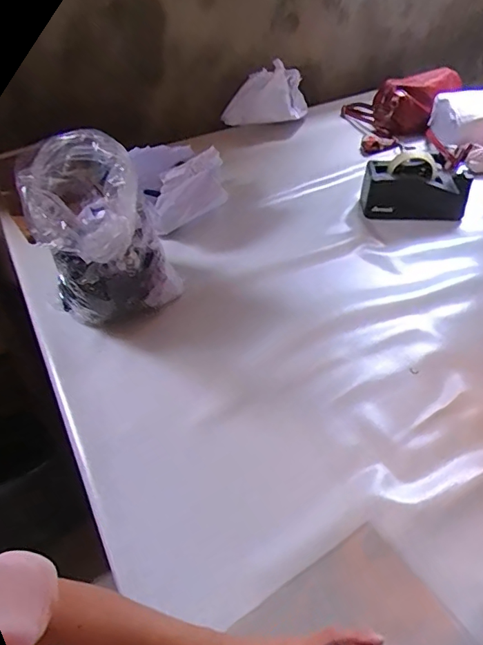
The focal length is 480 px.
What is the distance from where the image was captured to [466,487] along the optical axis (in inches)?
23.84

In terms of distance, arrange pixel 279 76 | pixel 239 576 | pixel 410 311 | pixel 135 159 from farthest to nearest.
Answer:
pixel 279 76 > pixel 135 159 > pixel 410 311 > pixel 239 576

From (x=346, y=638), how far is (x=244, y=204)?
0.78 meters

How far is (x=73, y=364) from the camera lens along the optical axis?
73.6 centimetres

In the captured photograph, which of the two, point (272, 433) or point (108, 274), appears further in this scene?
point (108, 274)

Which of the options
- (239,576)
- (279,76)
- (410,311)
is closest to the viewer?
(239,576)

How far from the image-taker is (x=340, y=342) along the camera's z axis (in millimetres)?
752

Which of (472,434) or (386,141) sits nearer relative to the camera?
(472,434)

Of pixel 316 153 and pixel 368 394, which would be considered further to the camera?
pixel 316 153

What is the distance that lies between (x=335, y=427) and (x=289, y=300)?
0.830 feet

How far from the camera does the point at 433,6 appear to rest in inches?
52.95

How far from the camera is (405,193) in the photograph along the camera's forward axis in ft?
3.03

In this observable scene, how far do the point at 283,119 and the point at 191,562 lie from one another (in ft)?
3.48

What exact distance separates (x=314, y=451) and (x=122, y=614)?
11.93 inches

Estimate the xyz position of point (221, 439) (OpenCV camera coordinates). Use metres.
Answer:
(-0.027, 0.157, 0.643)

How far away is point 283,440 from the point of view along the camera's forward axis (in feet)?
2.11

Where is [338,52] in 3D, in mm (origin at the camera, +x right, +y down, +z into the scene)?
(262, -730, 1297)

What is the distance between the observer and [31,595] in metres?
0.35

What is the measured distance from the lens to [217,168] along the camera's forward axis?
2.989 ft

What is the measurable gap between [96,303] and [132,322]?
7.9 centimetres

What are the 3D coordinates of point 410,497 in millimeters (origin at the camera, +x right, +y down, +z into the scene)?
(208, 216, 593)

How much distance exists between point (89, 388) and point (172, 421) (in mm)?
138

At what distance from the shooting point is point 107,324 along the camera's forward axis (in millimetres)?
769
